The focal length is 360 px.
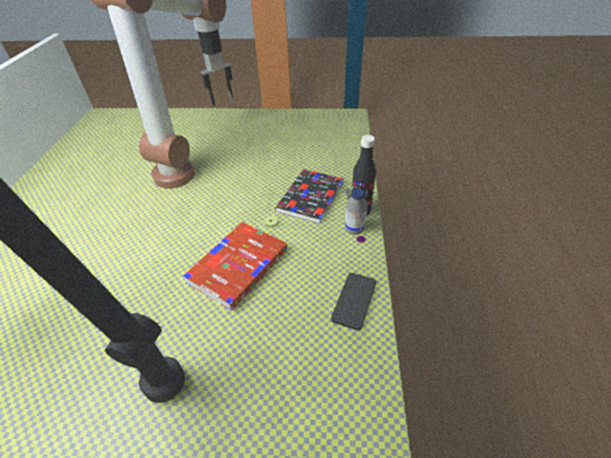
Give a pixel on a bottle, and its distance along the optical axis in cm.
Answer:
[366,172], 91.8 cm

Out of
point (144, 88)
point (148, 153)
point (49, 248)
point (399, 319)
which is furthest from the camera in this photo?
point (399, 319)

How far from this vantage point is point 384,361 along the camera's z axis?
722 mm

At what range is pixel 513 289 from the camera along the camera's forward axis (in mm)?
1892

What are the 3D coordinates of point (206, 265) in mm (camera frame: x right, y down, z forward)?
(-237, 88, 875)

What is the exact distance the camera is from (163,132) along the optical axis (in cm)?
103.6

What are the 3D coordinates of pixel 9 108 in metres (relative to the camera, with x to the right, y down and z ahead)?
(-0.936, -0.381, 1.151)

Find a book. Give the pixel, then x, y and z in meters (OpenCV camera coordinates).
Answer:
[235, 264], at (-0.168, 0.086, 0.875)

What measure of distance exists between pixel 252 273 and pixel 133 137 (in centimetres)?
85.2

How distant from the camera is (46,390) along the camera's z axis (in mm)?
699

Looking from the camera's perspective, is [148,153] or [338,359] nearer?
[338,359]

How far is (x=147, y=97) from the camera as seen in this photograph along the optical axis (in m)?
0.96

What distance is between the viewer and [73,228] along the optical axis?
1.02 meters

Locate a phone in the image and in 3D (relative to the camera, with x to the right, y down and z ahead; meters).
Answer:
[353, 301], at (0.107, 0.163, 0.812)

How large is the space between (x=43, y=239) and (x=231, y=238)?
1.699 ft

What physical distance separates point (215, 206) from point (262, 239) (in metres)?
0.23

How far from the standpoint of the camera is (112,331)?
1.751 ft

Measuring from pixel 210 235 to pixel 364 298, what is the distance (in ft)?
1.46

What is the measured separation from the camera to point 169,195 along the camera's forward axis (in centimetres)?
111.4

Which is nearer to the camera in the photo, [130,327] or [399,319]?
[130,327]
